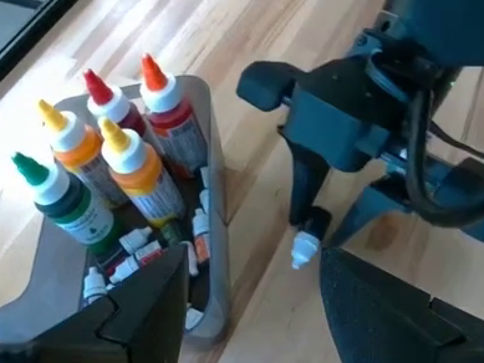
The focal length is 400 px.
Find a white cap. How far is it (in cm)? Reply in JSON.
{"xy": [305, 241], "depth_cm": 29.1}
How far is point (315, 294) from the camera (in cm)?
28.7
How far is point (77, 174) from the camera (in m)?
0.298
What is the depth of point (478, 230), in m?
0.204
